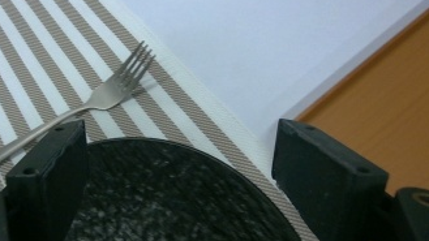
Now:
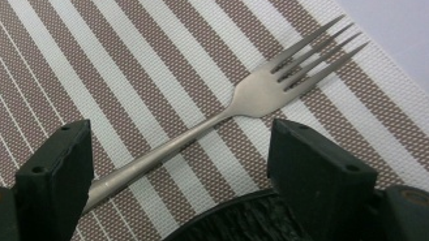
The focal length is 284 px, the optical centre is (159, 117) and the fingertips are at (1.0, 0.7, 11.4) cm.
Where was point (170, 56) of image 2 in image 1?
[50, 69]
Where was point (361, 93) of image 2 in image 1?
[171, 93]
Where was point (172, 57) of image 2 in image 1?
[52, 70]
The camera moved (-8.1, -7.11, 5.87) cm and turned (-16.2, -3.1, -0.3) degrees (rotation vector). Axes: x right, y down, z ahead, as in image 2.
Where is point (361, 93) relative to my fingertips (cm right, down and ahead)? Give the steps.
In image 1: (171, 93)
Lens distortion: small
With the camera's turn undone = (171, 93) rotated by (16.2, 3.1, 0.3) degrees = (188, 8)
Shift in x = 188 - 361 = -173 px
Pixels from centre = 188 - 159 = 29 px
Depth = (focal length * move right - pixels from centre * move ahead) / shift = (284 * (-8.1) - 29 * 5.87) / (-173) = (-2300.4 - 170.23) / (-173) = -2470.63 / (-173) = 14.3 cm
Right of the camera = (x - centre x) * depth / focal length = (361 - 159) * 14.3 / 284 = 10.2 cm
Down from the camera = (y - centre y) * depth / focal length = (93 - 117) * 14.3 / 284 = -1.2 cm
Offset = (right, down, depth) - fingertips = (10.2, -1.2, 14.3) - (1.0, 0.7, 11.4) = (9.2, -1.9, 2.9) cm
Between the fingers? no
